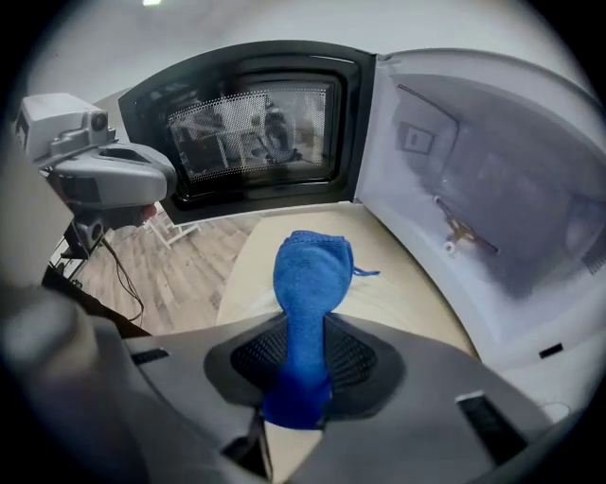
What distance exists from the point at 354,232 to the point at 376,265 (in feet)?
0.218

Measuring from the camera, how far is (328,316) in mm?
97

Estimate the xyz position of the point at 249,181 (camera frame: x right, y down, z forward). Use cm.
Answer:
(-8.9, -9.5, 21.0)

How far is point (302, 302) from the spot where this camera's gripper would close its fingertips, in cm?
0.9

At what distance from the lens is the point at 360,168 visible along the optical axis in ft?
0.690

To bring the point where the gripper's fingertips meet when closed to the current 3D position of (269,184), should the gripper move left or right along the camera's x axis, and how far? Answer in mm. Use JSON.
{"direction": "left", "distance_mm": 51}

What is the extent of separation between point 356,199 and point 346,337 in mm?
235

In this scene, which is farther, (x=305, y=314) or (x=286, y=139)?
(x=286, y=139)

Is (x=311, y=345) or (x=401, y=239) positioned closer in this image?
(x=311, y=345)

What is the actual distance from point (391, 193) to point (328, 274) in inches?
7.35

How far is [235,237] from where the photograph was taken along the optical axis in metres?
1.227

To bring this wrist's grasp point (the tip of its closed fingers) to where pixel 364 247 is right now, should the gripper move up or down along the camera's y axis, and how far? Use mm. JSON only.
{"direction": "up", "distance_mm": 44}

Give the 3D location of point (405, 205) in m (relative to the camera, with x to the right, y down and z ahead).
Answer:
(0.157, -0.056, 0.193)

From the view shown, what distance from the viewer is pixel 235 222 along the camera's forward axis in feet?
4.480

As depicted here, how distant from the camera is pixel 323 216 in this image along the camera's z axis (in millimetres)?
252

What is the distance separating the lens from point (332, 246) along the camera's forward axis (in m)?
0.119

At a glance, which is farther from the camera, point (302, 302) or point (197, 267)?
point (197, 267)

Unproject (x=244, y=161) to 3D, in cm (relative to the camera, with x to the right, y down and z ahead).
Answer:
(-9.2, -12.2, 19.1)

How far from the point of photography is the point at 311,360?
90 mm

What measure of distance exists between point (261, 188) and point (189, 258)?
1.306 metres

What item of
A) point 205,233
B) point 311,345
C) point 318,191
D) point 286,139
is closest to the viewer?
point 311,345

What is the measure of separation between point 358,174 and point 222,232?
4.571ft

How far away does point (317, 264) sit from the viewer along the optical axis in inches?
4.40

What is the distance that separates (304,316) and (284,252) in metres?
0.053

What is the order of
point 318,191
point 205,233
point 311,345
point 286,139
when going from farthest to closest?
point 205,233 → point 318,191 → point 286,139 → point 311,345

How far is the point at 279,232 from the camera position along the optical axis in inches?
8.80

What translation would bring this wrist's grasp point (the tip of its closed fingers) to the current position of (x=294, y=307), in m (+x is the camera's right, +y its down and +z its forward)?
(-0.002, -0.003, -0.005)
